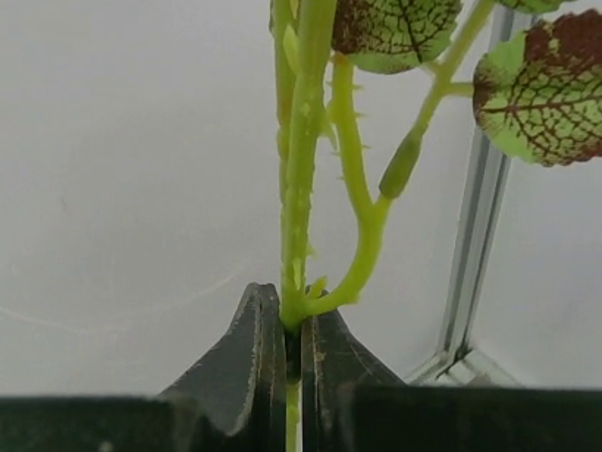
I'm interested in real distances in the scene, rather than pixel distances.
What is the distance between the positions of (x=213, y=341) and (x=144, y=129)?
20.3cm

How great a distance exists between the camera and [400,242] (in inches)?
22.38

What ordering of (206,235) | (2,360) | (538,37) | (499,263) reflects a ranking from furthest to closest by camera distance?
(499,263) → (206,235) → (2,360) → (538,37)

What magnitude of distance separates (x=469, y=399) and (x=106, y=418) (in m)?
0.021

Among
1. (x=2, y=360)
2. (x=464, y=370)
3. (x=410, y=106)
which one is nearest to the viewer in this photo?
(x=2, y=360)

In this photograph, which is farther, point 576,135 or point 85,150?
point 85,150

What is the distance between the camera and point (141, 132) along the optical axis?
338 millimetres

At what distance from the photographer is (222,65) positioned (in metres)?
0.348

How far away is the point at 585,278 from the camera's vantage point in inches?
21.96

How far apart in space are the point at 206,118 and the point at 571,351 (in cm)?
47.7

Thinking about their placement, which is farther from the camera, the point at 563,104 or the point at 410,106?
the point at 410,106

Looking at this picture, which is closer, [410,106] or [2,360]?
[2,360]

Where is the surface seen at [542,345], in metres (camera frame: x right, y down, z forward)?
(0.273, 0.136, 0.648)

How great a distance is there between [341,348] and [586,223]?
19.73 inches

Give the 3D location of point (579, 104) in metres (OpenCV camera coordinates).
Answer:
(0.041, -0.018, 0.085)

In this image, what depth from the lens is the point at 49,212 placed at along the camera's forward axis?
1.074 ft

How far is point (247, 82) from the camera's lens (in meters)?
0.364

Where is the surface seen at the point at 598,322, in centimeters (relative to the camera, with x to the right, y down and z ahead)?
(29.5, 9.6, 56.7)

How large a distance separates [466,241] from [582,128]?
1.860 feet

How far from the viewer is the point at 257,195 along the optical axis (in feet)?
1.374

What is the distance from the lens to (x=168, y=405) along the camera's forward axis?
0.114 ft

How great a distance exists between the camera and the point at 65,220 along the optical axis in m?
0.336

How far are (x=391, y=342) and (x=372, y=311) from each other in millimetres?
82
